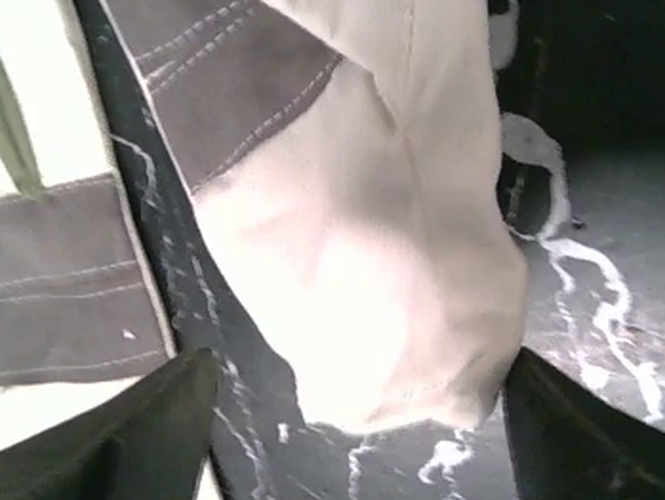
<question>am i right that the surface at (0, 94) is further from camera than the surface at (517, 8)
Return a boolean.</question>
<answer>True</answer>
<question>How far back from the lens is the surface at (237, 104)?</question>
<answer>Approx. 21.9 cm.</answer>
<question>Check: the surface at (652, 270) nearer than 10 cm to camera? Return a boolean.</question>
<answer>False</answer>
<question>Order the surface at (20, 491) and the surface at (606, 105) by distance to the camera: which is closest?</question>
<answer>The surface at (20, 491).</answer>
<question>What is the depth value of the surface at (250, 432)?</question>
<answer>Approx. 27.7 cm.</answer>
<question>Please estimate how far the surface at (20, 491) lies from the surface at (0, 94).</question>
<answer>Approx. 22.2 cm.</answer>
